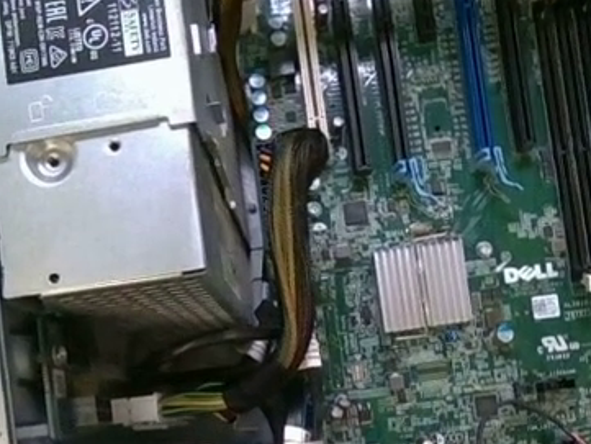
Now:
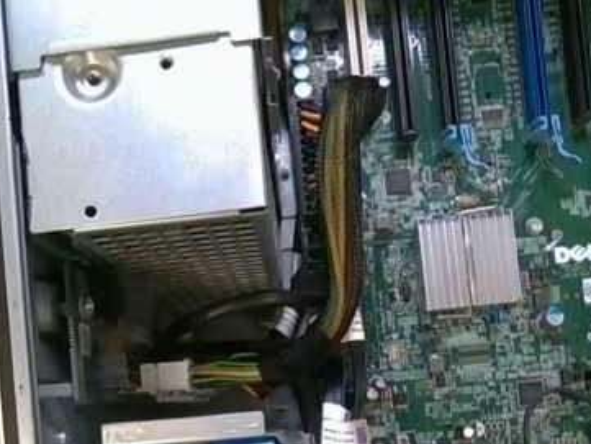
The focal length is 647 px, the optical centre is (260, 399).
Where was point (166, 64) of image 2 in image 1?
[114, 146]
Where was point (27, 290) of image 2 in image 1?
[2, 346]
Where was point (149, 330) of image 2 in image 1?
[124, 365]
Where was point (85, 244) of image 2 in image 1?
[54, 303]
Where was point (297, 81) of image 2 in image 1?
[257, 124]
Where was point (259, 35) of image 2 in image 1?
[194, 116]
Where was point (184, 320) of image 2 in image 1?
[154, 356]
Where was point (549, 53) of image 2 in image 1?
[492, 86]
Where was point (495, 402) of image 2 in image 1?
[453, 415]
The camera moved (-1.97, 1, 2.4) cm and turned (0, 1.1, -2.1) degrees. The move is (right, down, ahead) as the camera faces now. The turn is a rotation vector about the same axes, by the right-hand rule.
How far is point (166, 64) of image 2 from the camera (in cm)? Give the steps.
Same point in image 1: (114, 146)
Lens distortion: small
Corrected for the turn = (114, 146) rotated by (0, -1.1, 2.1) degrees = (110, 139)
Parallax in y = 139 − 64 = 75 px
Pixels from centre = 139 − 399 = -260 px
Depth = (focal length × move down − pixels from centre × move ahead) / parallax = (647 × 1 − (-260) × 2.4) / 75 = (647 − (-624)) / 75 = 1271 / 75 = 16.9 cm
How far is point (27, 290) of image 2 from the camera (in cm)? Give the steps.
Same point in image 1: (2, 346)
Lens distortion: small
Corrected for the turn = (2, 346) rotated by (0, -1.1, 2.1) degrees = (-10, 336)
Parallax in y = 336 − 290 = 46 px
Pixels from centre = 336 − 399 = -63 px
Depth = (focal length × move down − pixels from centre × move ahead) / parallax = (647 × 1 − (-63) × 2.4) / 46 = (647 − (-151.2)) / 46 = 798.2 / 46 = 17.4 cm
